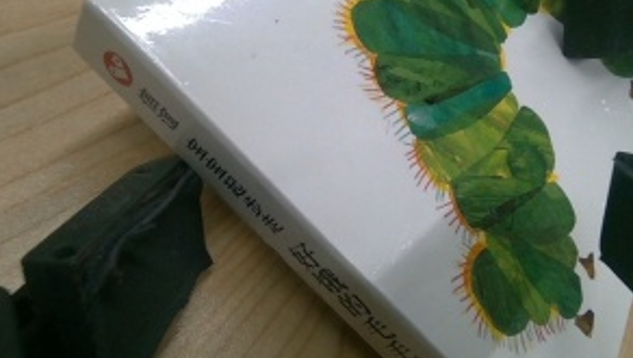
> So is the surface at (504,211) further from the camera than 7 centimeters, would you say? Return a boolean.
true
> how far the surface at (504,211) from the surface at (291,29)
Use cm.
I get 5.6 centimeters.
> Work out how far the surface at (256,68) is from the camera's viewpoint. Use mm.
I'd say 81 millimeters.
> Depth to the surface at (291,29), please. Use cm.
Roughly 8.5 centimeters.
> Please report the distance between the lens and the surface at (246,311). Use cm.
It's roughly 10.2 centimeters from the lens.
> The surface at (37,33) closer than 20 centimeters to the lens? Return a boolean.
true
